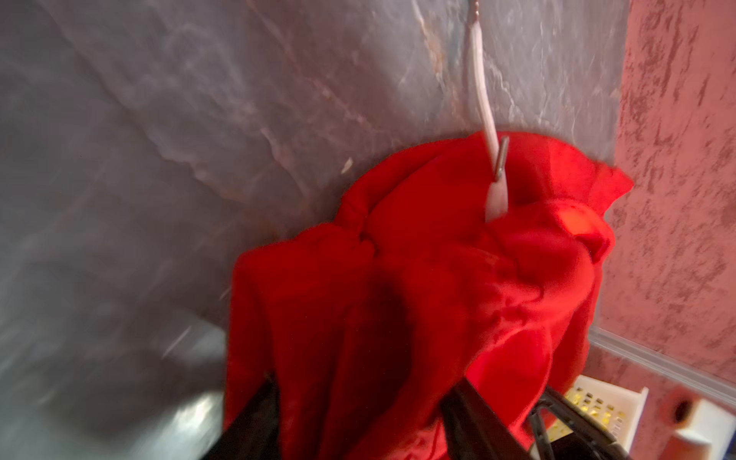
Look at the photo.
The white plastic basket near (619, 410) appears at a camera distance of 0.398 meters.
